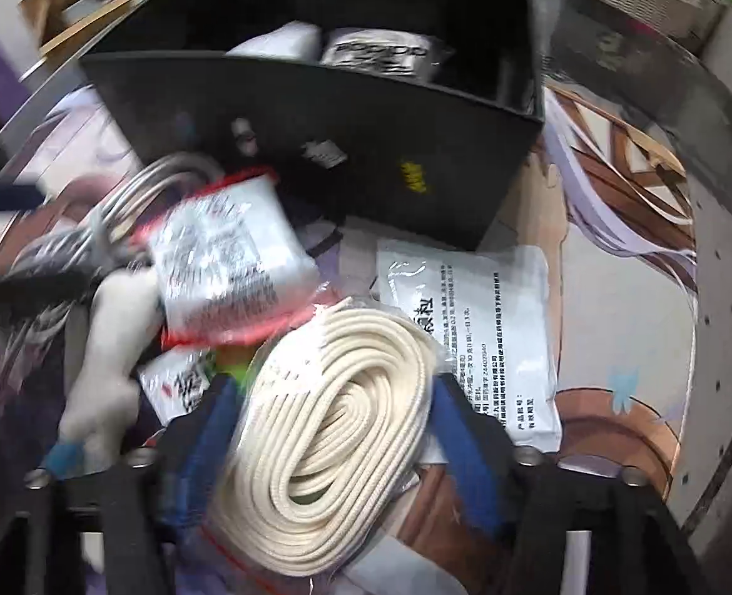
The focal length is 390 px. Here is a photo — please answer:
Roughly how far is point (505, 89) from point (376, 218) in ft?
0.283

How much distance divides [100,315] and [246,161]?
8.3 cm

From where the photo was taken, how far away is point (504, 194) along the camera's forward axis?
11.4cm

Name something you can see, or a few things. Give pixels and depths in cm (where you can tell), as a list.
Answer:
- white plush toy (109,355): 11.4 cm
- white printed pouch (478,329): 13.9 cm
- cream rope coil (334,417)
- red-edged packet (223,266): 11.7 cm

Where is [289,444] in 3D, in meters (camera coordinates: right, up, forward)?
(-0.021, -0.042, 0.103)

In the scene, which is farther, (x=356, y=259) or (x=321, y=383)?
(x=356, y=259)

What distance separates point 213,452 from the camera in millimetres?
87

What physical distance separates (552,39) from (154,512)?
1.236m

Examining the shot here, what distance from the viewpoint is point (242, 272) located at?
0.116 m

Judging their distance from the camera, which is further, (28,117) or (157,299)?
(28,117)

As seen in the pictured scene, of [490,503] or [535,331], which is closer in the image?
[490,503]

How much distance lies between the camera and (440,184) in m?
0.120

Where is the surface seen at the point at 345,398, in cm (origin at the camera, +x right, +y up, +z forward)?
(-0.6, -3.0, 11.2)

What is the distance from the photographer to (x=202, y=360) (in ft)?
0.414

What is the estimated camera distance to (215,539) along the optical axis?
4.24 inches

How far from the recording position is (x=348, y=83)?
0.092 meters

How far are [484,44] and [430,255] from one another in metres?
0.118

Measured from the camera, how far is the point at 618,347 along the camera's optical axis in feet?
0.455
